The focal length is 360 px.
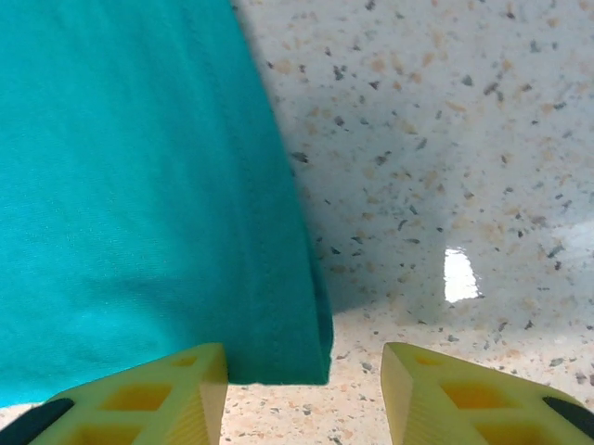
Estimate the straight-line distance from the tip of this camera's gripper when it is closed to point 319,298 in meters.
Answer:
0.018

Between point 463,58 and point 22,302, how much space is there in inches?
5.69

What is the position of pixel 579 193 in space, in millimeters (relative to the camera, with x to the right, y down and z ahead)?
(69, -8, 89)

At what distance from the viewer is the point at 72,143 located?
0.324ft

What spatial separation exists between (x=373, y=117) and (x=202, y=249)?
5.8cm

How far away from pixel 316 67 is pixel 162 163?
0.047 meters

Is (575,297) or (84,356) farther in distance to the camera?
(84,356)

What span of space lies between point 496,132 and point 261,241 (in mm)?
65

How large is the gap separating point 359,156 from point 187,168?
0.045m

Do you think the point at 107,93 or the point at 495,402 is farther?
the point at 107,93

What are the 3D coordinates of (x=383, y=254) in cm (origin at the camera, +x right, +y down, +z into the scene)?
(2.3, 0.8, 9.9)

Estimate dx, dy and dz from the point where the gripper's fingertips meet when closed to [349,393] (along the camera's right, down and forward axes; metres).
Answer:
(0.014, 0.017, 0.019)

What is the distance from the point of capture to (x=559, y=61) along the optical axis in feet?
0.268

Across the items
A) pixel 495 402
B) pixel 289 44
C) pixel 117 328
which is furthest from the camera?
pixel 117 328

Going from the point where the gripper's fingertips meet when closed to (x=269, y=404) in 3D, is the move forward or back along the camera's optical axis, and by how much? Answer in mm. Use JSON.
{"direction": "forward", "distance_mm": 24}

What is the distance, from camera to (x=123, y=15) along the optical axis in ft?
0.288

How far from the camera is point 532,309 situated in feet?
0.321

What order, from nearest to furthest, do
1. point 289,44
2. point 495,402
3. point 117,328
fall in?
point 495,402
point 289,44
point 117,328

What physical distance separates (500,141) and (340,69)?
0.043m

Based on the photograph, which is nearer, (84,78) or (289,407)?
(84,78)

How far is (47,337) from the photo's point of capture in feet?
0.383

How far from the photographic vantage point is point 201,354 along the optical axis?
83mm

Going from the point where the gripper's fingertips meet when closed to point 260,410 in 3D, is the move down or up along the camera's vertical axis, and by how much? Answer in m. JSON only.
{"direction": "down", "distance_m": 0.026}

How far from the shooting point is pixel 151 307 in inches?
4.26

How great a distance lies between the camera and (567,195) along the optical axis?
0.292 feet

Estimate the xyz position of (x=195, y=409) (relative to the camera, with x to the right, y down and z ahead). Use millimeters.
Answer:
(-20, 35, 70)

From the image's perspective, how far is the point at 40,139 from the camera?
100mm
